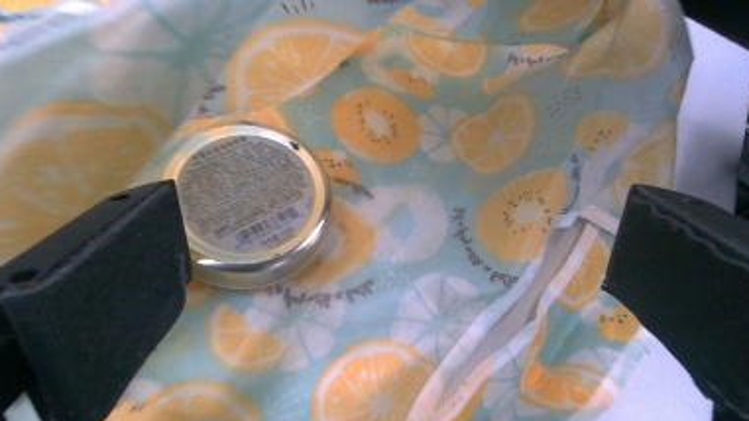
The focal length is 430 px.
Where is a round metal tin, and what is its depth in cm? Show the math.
Position in the image: (252, 181)
Opposite edges: (231, 127), (276, 280)
Size in the image = sqrt((276 - 231)^2 + (280 - 127)^2) = 159 px
Real size: about 6.7 cm
Distance from the camera = focal length * real size / size in the image = 430 * 6.7 / 159 = 18.1 cm
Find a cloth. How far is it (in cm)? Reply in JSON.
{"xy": [480, 111], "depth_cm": 23.7}
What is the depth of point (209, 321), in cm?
16.4
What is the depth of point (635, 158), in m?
0.19
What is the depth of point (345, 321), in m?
0.18
